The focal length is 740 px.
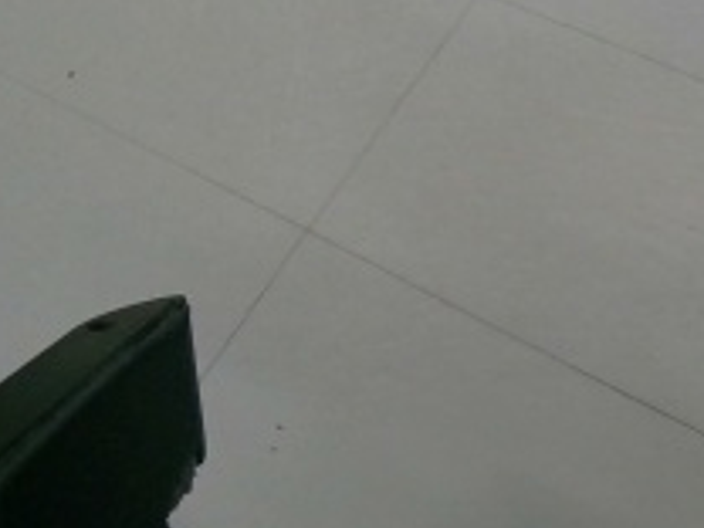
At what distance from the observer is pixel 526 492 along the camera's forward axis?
0.528 ft

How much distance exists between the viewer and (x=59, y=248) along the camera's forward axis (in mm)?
210

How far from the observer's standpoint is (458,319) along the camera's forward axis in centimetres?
18.1

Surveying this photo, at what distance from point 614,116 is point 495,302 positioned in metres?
0.064

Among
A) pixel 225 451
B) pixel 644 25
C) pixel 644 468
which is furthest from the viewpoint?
pixel 644 25

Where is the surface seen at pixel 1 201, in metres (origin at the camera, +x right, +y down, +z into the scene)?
(-0.093, -0.017, 0.220)

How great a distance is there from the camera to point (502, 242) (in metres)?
0.187

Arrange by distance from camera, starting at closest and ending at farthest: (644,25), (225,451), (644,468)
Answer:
(644,468) → (225,451) → (644,25)

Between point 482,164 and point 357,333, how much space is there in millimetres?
57

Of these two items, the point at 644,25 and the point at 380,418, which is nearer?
the point at 380,418

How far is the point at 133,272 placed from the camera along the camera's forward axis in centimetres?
20.3

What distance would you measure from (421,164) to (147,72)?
0.288ft

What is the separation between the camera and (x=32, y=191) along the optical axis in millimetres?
219

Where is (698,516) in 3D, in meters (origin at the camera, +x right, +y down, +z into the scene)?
(0.077, 0.056, 0.151)

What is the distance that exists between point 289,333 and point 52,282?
0.213 feet

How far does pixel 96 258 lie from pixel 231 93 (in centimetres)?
6.0

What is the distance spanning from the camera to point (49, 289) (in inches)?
8.08

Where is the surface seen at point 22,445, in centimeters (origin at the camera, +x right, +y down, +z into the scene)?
(-2.7, 1.5, 6.6)

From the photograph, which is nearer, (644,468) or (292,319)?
(644,468)

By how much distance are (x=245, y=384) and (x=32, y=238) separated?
74 millimetres

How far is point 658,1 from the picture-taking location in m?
0.210

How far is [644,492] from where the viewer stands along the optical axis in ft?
0.511

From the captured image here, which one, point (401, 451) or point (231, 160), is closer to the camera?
point (401, 451)
